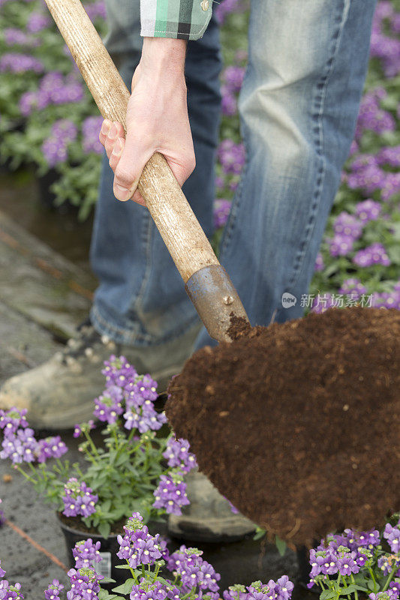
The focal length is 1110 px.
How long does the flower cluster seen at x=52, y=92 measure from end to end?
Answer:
Approximately 0.15 m.
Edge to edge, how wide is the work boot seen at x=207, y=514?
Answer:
Approximately 0.10 m.
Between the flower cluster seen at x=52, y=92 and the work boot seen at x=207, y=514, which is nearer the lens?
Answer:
The work boot.
